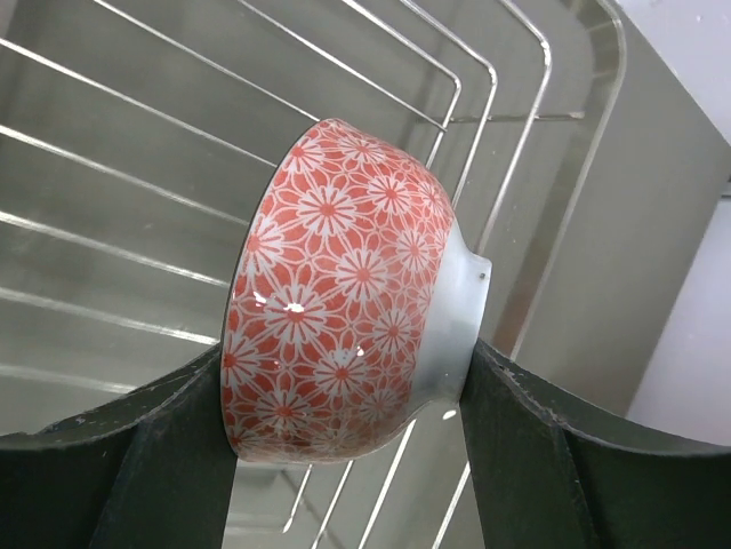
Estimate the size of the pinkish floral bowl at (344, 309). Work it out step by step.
Actual size ≈ 9.0 cm
Edge pixels: (314, 461), (397, 148)
Apparent size = √((397 − 314)² + (461 − 148)²) = 324 px
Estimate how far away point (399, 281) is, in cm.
10.9
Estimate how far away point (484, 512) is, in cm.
10.8
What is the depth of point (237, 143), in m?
0.227
